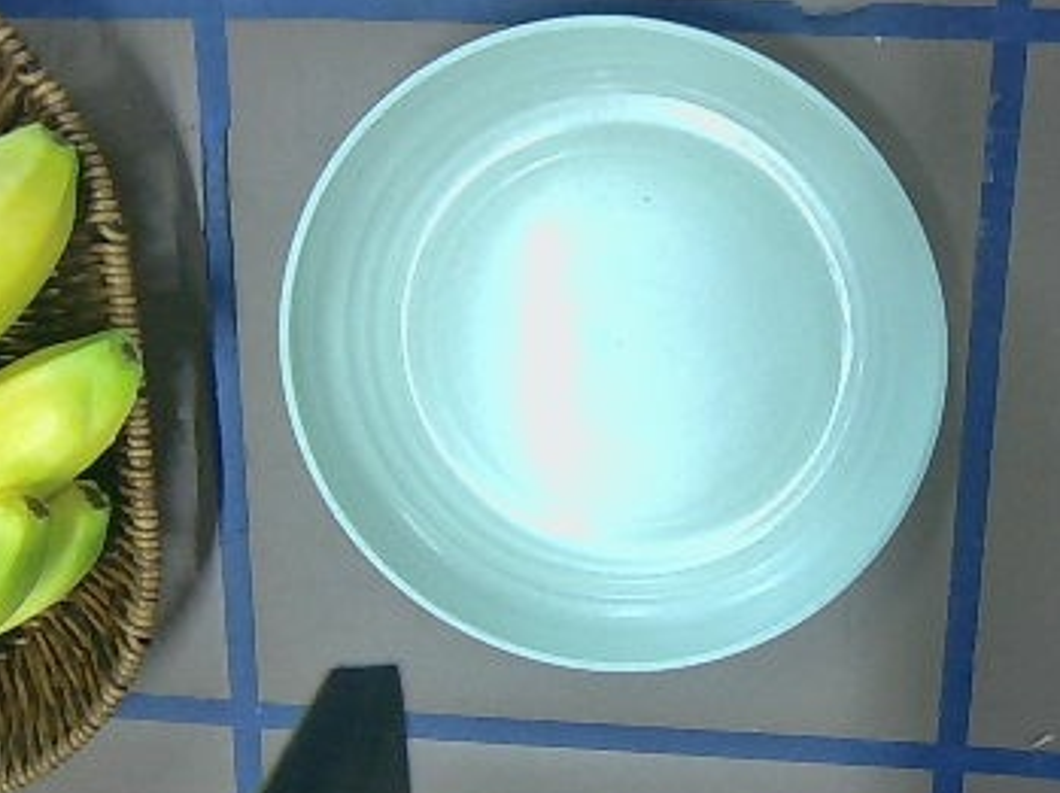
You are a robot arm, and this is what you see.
Find the distance between the plate at (x=615, y=323) and the camera. I need it in centimeters. Round it. Format: JSON
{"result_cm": 43}
will need to grip the plate at (x=615, y=323), how wide is it
I need it in centimeters. Round it. Format: JSON
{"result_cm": 20}
